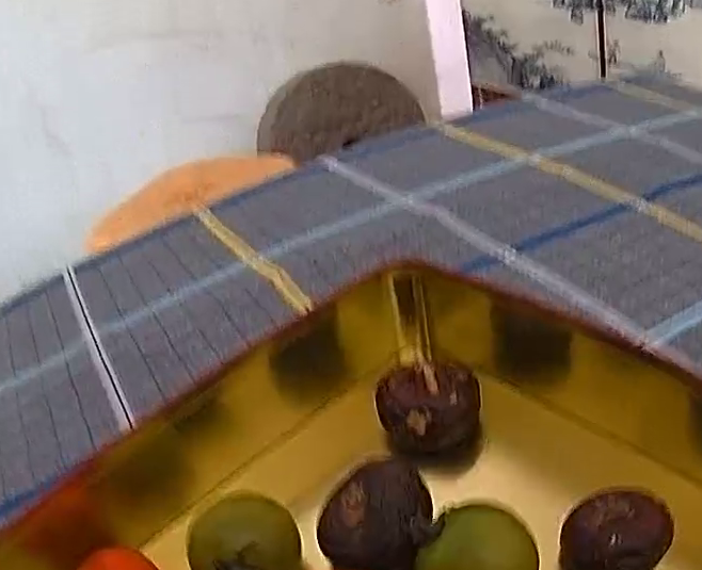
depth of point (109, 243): 36.0 in
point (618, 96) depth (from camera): 23.4 in
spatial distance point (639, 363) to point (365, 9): 65.7 in
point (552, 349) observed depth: 9.0 in
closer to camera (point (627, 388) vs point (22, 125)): point (627, 388)
